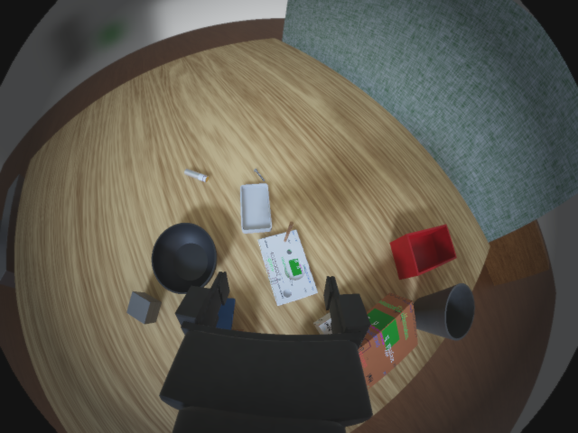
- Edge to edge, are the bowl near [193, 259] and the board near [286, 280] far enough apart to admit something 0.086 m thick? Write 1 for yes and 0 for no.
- 0
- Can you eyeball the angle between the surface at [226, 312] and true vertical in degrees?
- 43°.
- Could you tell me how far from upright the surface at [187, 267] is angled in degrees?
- 90°.
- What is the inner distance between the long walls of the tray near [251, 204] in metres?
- 0.038 m.
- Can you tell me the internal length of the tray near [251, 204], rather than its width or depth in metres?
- 0.070 m.
